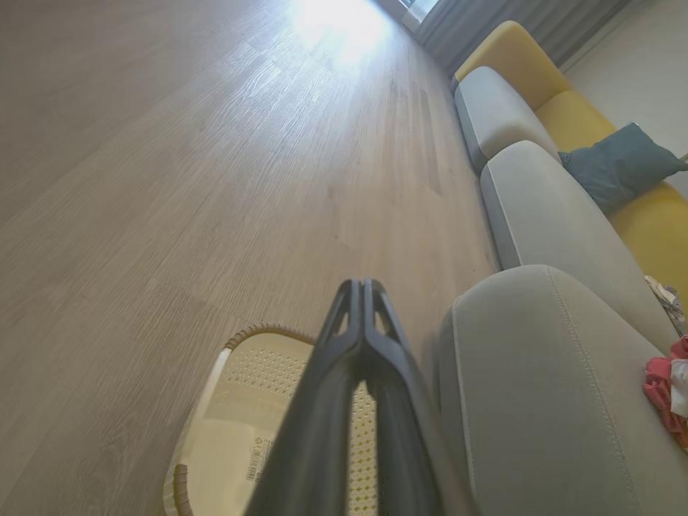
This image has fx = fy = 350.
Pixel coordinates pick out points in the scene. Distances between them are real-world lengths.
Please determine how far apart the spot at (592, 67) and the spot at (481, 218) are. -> 228.7 cm.
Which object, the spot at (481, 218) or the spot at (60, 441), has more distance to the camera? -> The spot at (481, 218).
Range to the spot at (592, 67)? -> 265.7 cm.
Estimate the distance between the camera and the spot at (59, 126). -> 59.6 cm.
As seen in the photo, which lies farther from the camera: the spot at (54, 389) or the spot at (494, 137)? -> The spot at (494, 137).
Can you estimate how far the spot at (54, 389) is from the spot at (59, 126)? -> 43.4 cm.
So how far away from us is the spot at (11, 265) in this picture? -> 45.7 cm.
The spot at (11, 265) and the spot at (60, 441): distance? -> 22.9 cm.
